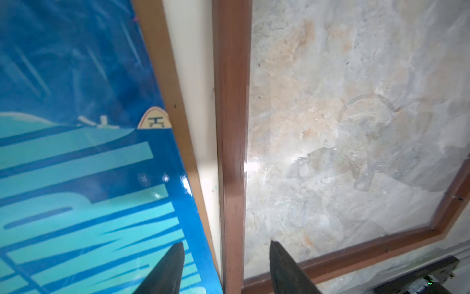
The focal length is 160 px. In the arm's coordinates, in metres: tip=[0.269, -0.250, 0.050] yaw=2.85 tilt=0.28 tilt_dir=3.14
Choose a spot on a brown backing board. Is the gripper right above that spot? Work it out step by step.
Brown backing board: pixel (172, 102)
Where the gripper would land: (211, 201)
Error right in the picture ≈ -0.021 m
Error up in the picture ≈ 0.073 m
Picture right, in the arm's axes = (cos(yaw), sin(yaw)) = (cos(2.85), sin(2.85)) = (-0.958, 0.287)
Picture up, in the arm's axes = (-sin(yaw), cos(yaw)) = (-0.287, -0.958)
Move = error right * picture right + error up * picture up = -0.021 * (-0.958, 0.287) + 0.073 * (-0.287, -0.958) = (-0.001, -0.076) m
Goal = tip + move = (0.269, -0.250) + (-0.001, -0.076) = (0.268, -0.326) m
Length of the move = sqrt((-0.001)^2 + (-0.076)^2) = 0.076 m
Lined up (within 0.02 m)? 0.076 >= 0.02, so no
